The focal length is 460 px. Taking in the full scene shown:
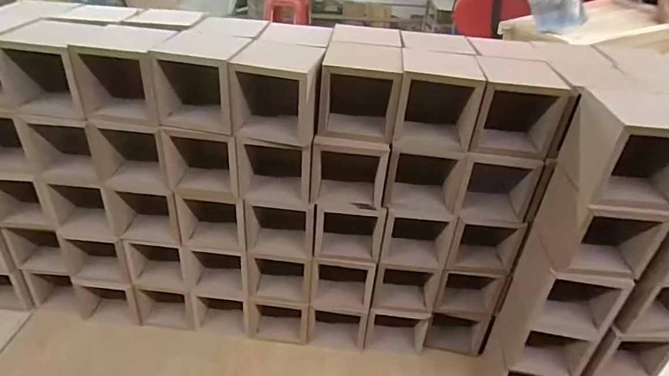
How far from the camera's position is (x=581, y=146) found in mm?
327

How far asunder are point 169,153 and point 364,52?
0.182m

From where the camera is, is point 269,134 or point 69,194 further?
point 69,194

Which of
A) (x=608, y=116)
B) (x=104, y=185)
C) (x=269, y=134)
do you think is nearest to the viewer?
(x=608, y=116)

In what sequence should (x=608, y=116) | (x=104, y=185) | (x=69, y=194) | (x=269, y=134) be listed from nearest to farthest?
1. (x=608, y=116)
2. (x=269, y=134)
3. (x=104, y=185)
4. (x=69, y=194)

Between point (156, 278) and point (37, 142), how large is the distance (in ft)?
0.570

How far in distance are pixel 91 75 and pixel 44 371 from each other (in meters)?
0.289

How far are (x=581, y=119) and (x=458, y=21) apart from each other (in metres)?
1.032

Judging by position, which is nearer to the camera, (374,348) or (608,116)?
(608,116)

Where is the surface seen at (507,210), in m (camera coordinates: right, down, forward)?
(0.153, 0.020, 0.403)

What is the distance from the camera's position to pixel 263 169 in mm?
408

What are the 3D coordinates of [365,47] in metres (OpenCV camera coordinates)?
(0.026, -0.117, 0.380)

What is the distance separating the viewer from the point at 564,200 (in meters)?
0.342

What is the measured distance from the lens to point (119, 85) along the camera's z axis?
0.387 meters

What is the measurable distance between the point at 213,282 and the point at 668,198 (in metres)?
0.407

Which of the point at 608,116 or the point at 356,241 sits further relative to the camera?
the point at 356,241

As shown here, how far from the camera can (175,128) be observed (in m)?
0.370

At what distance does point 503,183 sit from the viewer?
1.410 ft

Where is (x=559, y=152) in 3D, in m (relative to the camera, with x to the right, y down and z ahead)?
(0.177, -0.028, 0.358)

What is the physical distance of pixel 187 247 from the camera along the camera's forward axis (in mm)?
432

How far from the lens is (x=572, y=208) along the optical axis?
12.94 inches

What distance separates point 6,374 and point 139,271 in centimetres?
15.1

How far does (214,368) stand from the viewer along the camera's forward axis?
455 mm
